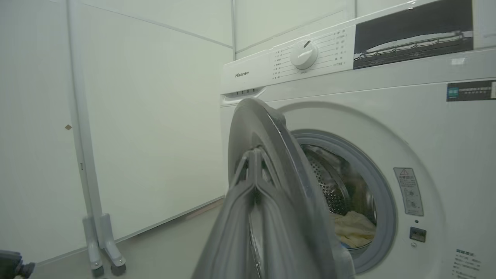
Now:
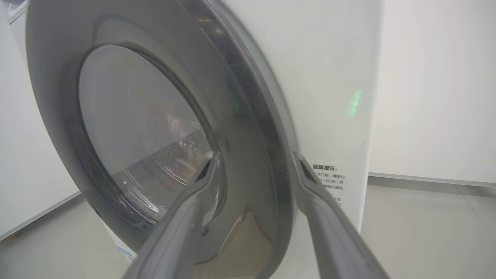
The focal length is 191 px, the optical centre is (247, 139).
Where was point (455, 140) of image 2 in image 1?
out of view
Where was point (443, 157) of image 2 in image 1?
out of view
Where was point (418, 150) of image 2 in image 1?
out of view
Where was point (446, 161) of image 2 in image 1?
out of view
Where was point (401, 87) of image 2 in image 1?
out of view
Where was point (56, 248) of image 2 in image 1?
[167, 261]
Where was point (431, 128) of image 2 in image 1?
out of view
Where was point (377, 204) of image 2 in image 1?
out of view
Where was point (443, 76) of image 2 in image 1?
out of view
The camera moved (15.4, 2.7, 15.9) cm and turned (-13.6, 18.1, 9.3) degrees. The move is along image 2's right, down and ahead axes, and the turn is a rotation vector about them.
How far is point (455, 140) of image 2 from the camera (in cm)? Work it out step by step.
Same point in image 1: out of view, so can't triangulate
Depth by eye ≈ 60.1 cm
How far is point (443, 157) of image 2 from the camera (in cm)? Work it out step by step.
Same point in image 1: out of view, so can't triangulate
Depth by eye ≈ 63.5 cm
